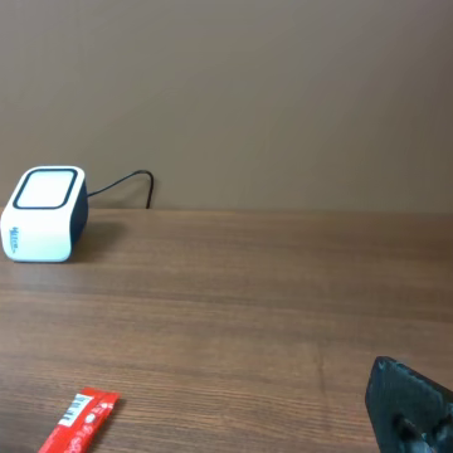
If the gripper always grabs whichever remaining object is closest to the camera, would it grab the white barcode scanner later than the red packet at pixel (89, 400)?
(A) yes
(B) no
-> A
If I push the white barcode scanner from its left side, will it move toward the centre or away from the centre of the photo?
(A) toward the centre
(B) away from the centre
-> A
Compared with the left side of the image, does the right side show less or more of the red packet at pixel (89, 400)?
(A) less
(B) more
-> A
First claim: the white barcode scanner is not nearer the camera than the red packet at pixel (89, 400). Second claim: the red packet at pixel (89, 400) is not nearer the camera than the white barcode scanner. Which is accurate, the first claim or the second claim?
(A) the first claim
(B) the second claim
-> A
